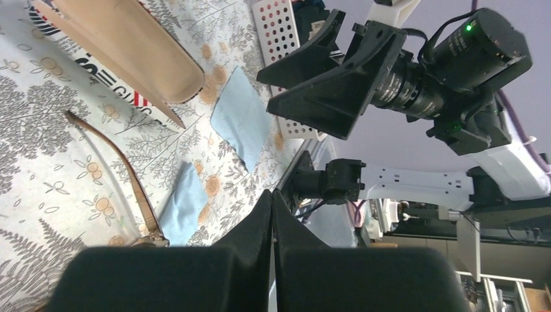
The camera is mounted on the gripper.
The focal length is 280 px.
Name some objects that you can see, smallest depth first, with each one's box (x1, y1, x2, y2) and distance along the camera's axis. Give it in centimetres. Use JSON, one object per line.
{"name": "blue cloth", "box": [160, 164, 208, 246], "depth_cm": 33.3}
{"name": "blue cloth", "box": [211, 67, 273, 173], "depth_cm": 47.2}
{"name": "white plastic basket", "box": [252, 0, 327, 140], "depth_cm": 51.2}

